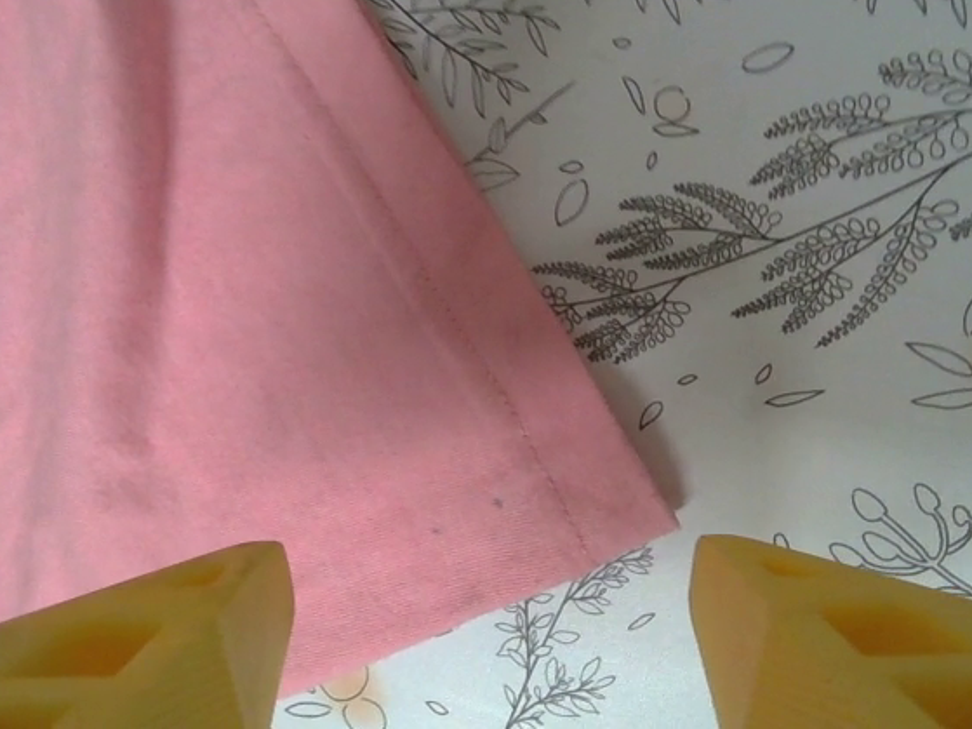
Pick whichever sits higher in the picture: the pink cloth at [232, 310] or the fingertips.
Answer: the pink cloth at [232, 310]
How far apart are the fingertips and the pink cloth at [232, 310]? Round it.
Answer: about 8 cm
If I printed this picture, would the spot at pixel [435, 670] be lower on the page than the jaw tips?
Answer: yes
